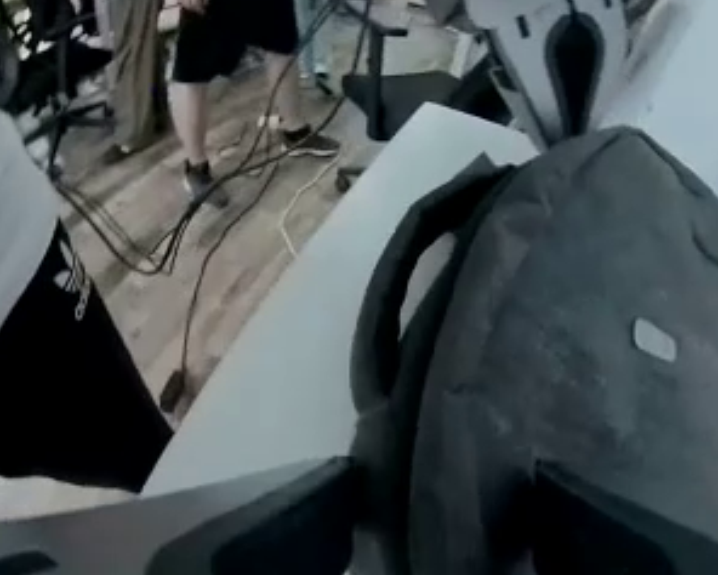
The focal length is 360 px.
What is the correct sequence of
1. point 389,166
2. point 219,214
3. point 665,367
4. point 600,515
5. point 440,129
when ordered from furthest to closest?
point 219,214
point 440,129
point 389,166
point 665,367
point 600,515

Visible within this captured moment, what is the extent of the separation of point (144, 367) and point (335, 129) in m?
1.276

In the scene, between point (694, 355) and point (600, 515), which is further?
point (694, 355)

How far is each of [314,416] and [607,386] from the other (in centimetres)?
11.1

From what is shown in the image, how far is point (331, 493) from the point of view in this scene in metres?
0.084

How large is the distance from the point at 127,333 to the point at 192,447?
40.07 inches

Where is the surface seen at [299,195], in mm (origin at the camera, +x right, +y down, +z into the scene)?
(-226, -340, 1356)

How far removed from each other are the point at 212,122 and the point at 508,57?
5.920ft

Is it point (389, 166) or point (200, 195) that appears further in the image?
point (200, 195)

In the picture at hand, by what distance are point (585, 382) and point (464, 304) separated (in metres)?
0.056

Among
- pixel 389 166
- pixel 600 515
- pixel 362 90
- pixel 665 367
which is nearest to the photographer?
pixel 600 515

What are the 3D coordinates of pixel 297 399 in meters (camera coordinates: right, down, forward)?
(-0.025, 0.044, 0.145)

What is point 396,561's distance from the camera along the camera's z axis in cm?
8.5

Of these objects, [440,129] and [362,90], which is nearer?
[440,129]

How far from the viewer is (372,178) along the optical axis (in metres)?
0.246

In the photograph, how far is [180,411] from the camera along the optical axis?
0.859 m

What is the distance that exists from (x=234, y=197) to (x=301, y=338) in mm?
1282

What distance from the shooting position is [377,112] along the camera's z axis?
967mm

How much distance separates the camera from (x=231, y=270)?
1.126 m

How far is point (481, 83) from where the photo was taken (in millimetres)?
792

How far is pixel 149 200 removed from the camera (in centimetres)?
128.7

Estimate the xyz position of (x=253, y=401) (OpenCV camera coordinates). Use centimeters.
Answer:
(-4.2, 4.5, 14.3)

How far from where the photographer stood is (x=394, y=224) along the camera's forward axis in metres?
0.215
